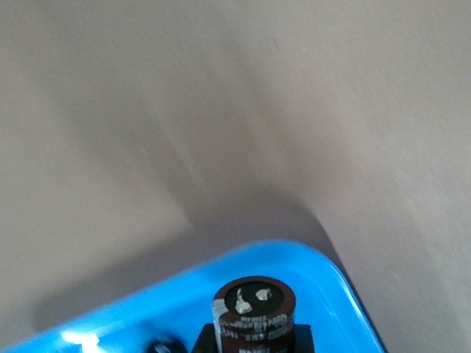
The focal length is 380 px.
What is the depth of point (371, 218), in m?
0.20
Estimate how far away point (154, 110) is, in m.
0.19
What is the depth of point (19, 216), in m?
0.23
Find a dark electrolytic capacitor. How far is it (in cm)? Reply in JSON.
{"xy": [252, 307], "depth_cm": 13.1}
